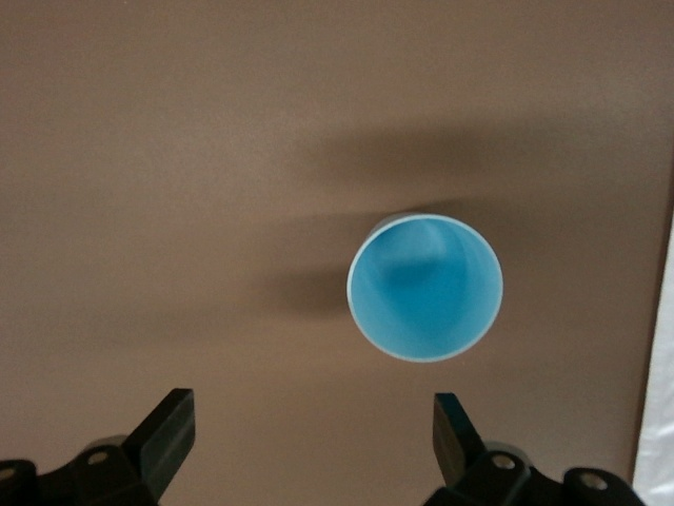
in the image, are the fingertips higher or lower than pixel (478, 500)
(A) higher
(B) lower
(A) higher
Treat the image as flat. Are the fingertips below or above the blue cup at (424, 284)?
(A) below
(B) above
(A) below
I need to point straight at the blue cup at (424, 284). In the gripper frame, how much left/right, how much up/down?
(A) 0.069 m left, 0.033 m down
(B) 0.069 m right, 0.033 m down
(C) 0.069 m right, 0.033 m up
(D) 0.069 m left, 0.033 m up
(C) 0.069 m right, 0.033 m up
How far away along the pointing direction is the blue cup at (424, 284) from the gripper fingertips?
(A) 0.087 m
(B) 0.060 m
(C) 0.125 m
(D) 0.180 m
(C) 0.125 m
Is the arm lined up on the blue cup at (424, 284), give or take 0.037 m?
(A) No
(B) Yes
(A) No
